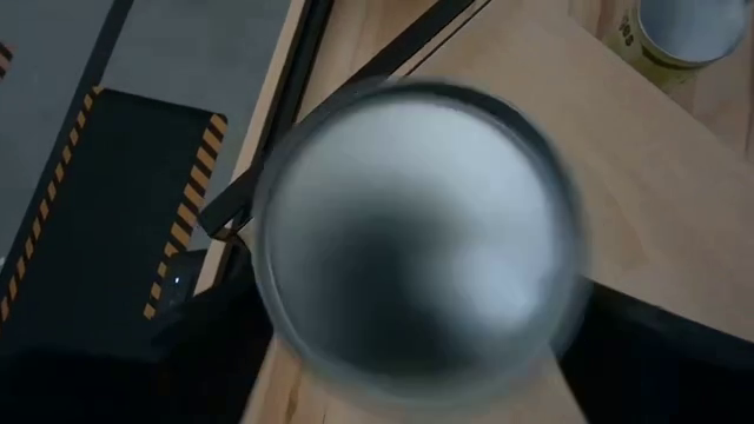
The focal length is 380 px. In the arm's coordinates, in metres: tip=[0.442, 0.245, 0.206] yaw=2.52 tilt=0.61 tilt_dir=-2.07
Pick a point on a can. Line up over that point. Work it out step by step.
Can: at (420, 236)
Where the gripper would land: (414, 282)
Gap right in the picture ≈ 0.001 m
Gap up in the picture ≈ 0.006 m
Picture right, in the arm's axes = (cos(yaw), sin(yaw)) = (cos(2.52), sin(2.52)) = (-0.813, 0.582)
Picture up, in the arm's axes = (-sin(yaw), cos(yaw)) = (-0.582, -0.813)
Move = gap right × picture right + gap up × picture up = 0.001 × (-0.813, 0.582) + 0.006 × (-0.582, -0.813) = (-0.004, -0.004) m
Target = tip + move = (0.442, 0.245) + (-0.004, -0.004) = (0.438, 0.241) m
Distance to move = √((-0.004)² + (-0.004)²) = 0.006 m
Already lined up (within 0.02 m)? 0.006 < 0.02, so yes
